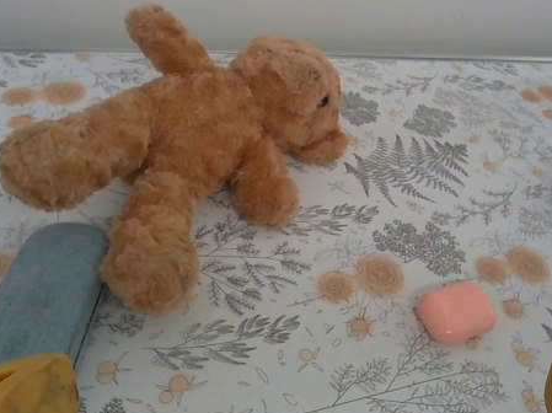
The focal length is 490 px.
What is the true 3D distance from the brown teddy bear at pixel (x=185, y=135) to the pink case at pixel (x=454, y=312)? Looks like 25.0 centimeters.
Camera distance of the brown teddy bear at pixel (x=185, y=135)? 38.1 centimeters or so.
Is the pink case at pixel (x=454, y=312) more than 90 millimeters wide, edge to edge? No.
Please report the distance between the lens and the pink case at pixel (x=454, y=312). It's 37.1 centimeters away.
